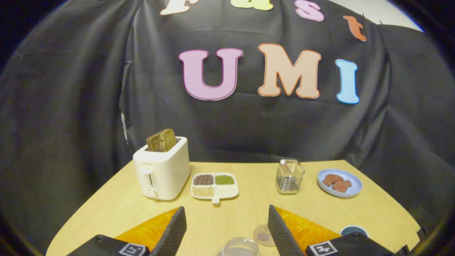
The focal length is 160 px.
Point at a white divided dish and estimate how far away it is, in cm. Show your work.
Position in the image: (223, 191)
Edges: (190, 188), (238, 188)
Apparent size = 238 − 190 = 48 px
Real size ≈ 16.1 cm
Depth = focal length × real size ÷ apparent size = 160 × 16.1 ÷ 48 = 53.7 cm
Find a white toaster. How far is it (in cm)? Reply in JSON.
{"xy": [163, 169], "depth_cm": 41.0}
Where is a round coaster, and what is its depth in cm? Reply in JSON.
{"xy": [264, 239], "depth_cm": 34.1}
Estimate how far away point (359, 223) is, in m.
0.355
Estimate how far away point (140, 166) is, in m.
0.399
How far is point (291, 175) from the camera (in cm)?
50.7
